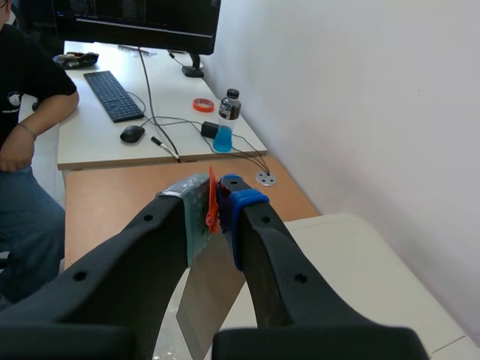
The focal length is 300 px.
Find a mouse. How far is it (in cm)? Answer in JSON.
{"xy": [132, 134], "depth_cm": 97.4}
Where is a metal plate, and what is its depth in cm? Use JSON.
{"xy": [267, 180], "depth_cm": 98.9}
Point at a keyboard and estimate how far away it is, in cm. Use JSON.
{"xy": [110, 93], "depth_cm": 116.2}
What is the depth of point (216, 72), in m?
1.503
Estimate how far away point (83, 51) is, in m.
1.419
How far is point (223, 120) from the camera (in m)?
0.982
